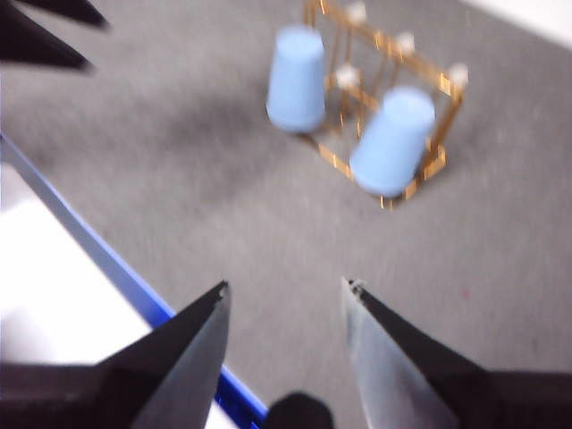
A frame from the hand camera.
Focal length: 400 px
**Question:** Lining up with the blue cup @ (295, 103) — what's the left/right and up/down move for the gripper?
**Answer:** right: 0.4 centimetres, then up: 1.7 centimetres

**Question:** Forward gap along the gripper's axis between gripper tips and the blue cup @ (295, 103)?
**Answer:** 41.5 centimetres

